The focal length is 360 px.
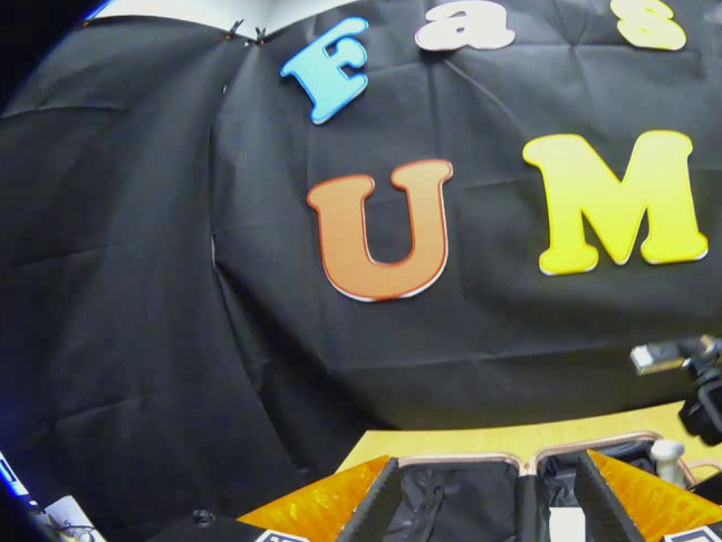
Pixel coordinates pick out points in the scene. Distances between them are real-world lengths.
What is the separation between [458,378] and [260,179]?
659 millimetres

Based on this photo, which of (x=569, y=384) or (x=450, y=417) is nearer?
(x=569, y=384)

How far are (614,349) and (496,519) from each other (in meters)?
0.410

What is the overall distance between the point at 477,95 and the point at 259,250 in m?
0.581

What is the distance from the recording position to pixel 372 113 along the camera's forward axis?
0.711 metres

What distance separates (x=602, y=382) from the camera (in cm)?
51.5

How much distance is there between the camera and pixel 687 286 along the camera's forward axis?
0.427 metres

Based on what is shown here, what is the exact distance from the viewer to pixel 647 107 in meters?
0.455

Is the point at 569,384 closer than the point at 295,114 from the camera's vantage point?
Yes

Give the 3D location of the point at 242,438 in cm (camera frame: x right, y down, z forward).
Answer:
(-31.2, 40.8, 71.3)

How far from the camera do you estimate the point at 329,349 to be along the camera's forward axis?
740 mm

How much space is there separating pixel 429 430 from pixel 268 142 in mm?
827

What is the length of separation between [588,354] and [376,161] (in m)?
0.600

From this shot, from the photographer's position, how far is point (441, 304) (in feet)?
2.117

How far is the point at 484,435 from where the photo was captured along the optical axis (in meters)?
0.589

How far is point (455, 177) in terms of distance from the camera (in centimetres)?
63.1

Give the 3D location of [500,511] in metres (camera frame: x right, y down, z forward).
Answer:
(0.144, 0.343, 0.324)

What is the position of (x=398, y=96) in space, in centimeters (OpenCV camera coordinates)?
(4.5, -42.6, 68.6)

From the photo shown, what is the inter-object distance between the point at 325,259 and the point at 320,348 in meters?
0.208

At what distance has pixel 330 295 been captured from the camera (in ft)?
2.425

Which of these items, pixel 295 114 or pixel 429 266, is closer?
pixel 429 266
